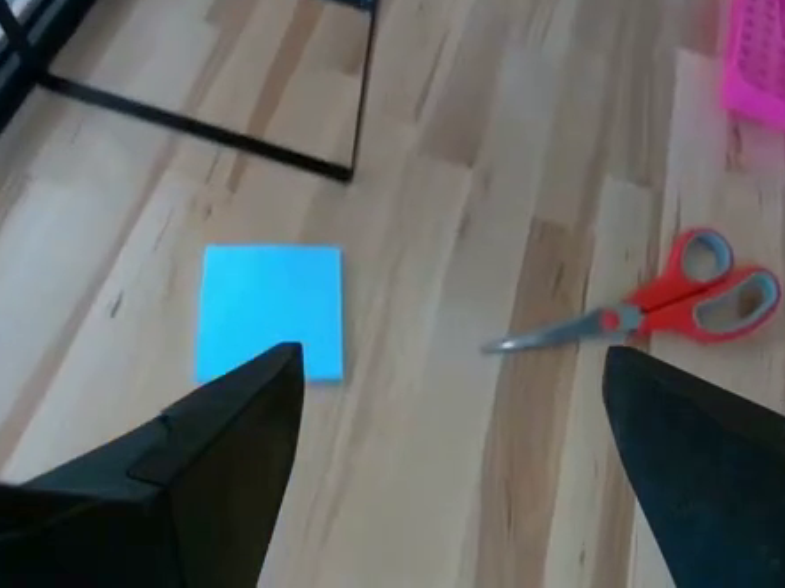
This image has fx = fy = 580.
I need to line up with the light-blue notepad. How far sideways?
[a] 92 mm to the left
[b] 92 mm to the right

a

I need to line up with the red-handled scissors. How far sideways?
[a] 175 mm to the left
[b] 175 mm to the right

b

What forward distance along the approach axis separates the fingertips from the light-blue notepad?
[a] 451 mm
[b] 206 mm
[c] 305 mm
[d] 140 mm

b

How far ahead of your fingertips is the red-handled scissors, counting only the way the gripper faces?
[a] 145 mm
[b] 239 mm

b

